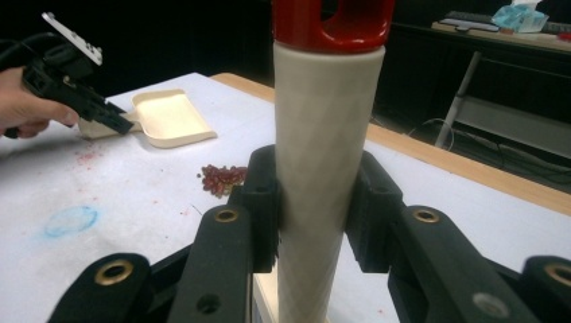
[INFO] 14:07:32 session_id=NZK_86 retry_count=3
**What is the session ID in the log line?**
NZK_86

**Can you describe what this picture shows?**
A black gripper is around a pale cylinder with a red top above a white table, with a small pile of reddish-brown bits and a hand using another black device near a beige scoop in the background.

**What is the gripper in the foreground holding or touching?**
A cream-colored cylinder with a red top.

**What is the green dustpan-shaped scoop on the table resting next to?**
The scoop is beige, not green; it's by a hand-held gripper.

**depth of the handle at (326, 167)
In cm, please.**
Its depth is about 7.6 cm.

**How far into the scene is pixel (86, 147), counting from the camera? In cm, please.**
I'd estimate 43.0 cm.

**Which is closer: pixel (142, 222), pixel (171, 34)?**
It looks like pixel (142, 222) is nearer.

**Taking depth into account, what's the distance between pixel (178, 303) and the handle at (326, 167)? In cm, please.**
Approximately 4.5 cm.

